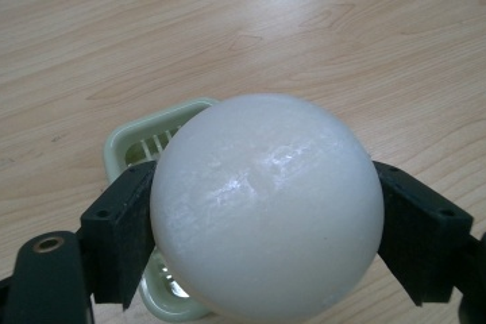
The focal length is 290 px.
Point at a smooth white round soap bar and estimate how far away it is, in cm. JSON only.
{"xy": [266, 200], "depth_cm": 6.8}
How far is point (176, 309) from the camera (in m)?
0.143
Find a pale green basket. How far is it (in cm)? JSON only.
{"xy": [137, 142], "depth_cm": 19.2}
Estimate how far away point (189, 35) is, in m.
0.261
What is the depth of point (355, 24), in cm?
26.4
